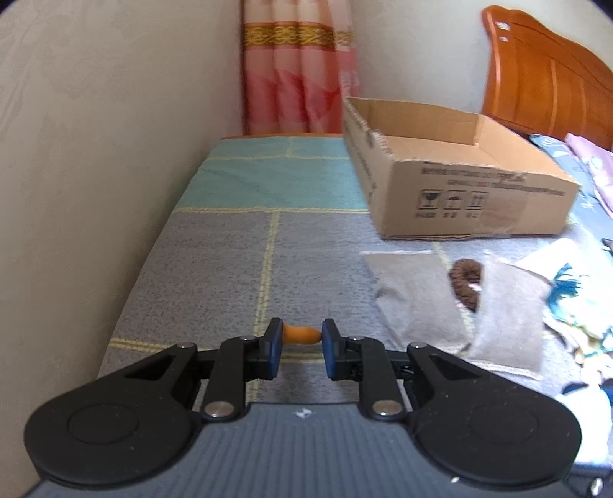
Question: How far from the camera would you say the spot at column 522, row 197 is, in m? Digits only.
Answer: 0.211

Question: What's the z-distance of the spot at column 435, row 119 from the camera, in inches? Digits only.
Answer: 15.4

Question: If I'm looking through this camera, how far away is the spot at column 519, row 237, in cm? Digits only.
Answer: 25.0

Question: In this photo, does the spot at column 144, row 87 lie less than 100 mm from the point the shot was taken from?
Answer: no

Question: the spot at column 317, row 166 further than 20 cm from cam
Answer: yes

